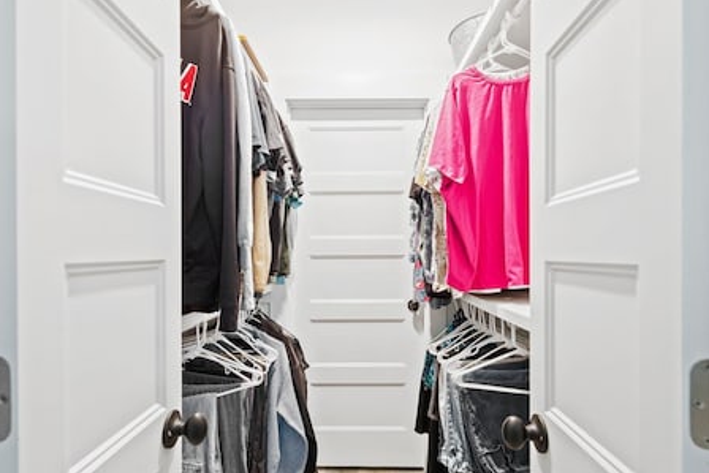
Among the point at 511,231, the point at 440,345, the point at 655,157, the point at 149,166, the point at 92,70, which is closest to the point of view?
the point at 655,157

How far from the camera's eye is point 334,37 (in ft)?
10.8

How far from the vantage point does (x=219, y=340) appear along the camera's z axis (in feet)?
6.69

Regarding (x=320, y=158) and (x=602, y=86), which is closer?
(x=602, y=86)

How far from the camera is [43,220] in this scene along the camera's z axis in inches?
24.3

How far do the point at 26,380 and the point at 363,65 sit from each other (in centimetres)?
293

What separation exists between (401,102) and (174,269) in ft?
7.81

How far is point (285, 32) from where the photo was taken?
3.28 m

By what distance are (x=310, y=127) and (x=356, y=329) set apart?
1163 mm

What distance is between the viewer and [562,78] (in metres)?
1.00

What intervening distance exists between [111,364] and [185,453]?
707mm

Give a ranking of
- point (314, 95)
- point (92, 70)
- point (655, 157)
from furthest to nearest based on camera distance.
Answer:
point (314, 95) → point (92, 70) → point (655, 157)

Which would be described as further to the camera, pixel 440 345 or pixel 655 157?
pixel 440 345

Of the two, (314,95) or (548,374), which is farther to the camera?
(314,95)

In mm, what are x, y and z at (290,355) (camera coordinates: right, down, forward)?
(-263, 487, 2418)

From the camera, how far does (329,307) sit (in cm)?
332

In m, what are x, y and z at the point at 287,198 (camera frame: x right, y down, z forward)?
(-0.31, -0.17, 2.72)

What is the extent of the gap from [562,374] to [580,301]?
0.49ft

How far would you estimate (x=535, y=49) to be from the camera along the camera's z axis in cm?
113

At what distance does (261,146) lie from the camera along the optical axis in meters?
1.72

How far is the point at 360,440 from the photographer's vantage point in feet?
10.7

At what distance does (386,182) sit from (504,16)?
1549mm

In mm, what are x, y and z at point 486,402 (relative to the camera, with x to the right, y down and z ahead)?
(369, 466, 1653)
